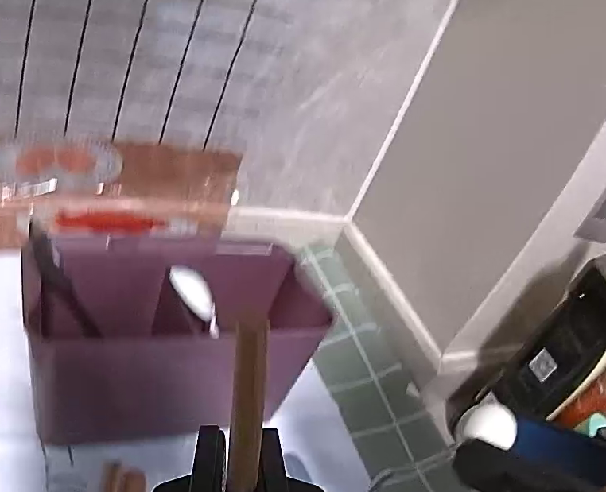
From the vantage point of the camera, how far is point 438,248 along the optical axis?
0.439 meters

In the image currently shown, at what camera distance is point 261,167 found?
45.8 cm

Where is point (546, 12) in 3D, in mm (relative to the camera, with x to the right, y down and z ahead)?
(203, -194, 332)

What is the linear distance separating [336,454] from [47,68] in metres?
0.370

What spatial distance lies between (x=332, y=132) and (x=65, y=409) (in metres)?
0.341

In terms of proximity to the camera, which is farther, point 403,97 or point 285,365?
point 403,97

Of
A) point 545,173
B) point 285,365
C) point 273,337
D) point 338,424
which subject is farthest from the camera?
point 338,424

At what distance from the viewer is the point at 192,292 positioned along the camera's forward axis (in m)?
0.302

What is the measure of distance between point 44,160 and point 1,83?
0.079 m

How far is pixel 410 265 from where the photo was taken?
466 millimetres

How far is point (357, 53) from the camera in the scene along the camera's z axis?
417 millimetres

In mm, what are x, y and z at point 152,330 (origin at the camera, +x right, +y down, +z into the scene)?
(-106, 59, 330)

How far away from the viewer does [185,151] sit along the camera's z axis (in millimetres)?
412

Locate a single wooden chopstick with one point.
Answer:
[247, 401]

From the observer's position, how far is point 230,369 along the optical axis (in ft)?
0.940

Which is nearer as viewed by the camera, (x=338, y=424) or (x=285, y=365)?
(x=285, y=365)

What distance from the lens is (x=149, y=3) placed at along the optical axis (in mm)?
316
